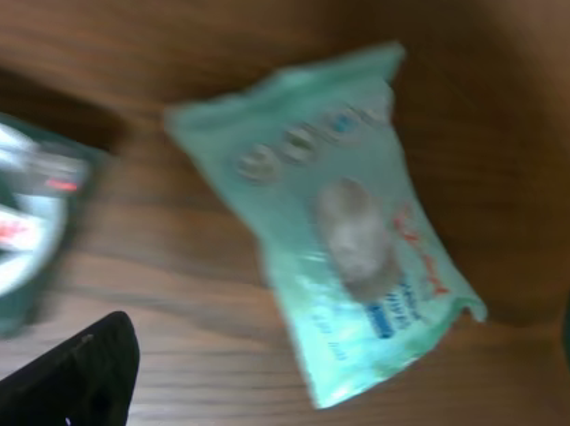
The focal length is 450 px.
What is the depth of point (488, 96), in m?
0.21
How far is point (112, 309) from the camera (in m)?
0.16
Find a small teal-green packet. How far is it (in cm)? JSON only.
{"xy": [291, 144], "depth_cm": 14.8}
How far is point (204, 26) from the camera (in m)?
0.17
